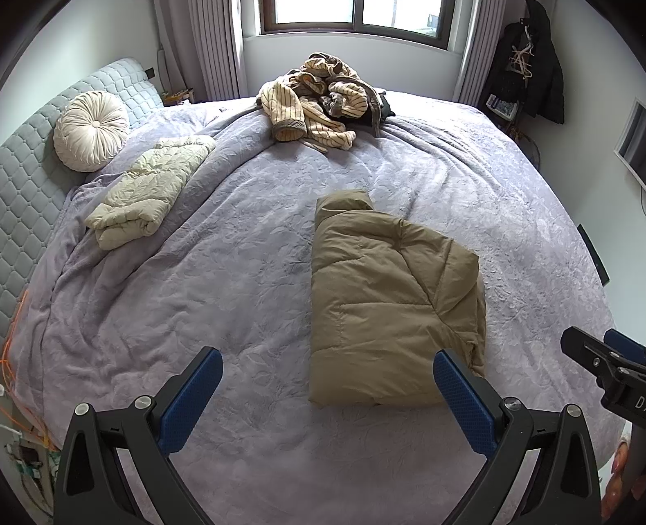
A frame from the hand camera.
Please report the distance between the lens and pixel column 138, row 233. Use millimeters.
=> 497
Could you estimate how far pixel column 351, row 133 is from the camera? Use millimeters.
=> 778
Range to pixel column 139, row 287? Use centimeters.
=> 50.1
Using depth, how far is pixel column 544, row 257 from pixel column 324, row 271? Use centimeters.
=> 71.9
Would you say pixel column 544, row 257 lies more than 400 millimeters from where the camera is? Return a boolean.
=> True
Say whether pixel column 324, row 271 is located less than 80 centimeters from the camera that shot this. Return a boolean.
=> True
